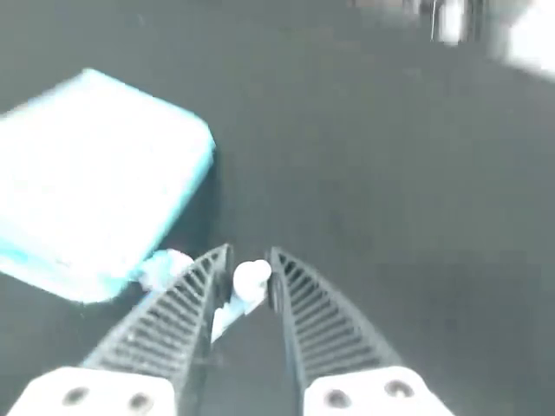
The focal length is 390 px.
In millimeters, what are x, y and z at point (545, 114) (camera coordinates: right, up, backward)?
(295, 97, -426)

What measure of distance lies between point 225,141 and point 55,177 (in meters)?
0.159

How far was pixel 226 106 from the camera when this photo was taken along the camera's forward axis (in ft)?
1.328

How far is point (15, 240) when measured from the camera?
238 mm

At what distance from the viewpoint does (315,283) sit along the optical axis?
0.379 ft

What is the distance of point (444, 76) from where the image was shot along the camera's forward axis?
438 mm

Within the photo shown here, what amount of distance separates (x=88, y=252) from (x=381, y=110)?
1.029 feet

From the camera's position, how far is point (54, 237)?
24.3cm

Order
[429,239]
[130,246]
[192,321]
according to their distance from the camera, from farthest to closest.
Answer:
[429,239] > [130,246] > [192,321]

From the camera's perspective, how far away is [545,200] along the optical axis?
1.265 ft

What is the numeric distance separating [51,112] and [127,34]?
152 mm

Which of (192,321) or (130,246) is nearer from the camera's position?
(192,321)

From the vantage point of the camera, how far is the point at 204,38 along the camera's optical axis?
1.433 ft

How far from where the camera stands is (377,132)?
40.4 centimetres

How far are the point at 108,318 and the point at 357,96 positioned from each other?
0.321 m

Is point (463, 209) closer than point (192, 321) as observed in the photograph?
No

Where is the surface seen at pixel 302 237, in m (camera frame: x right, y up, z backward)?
(0.027, -0.031, -0.354)

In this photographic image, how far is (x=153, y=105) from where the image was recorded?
14.71 inches

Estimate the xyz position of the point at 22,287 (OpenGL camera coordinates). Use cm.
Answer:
(-20.5, -6.8, -32.3)

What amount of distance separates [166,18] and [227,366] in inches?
14.67

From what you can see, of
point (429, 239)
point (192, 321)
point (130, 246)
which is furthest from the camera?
point (429, 239)

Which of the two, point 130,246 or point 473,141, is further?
point 473,141

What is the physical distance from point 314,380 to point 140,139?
296mm
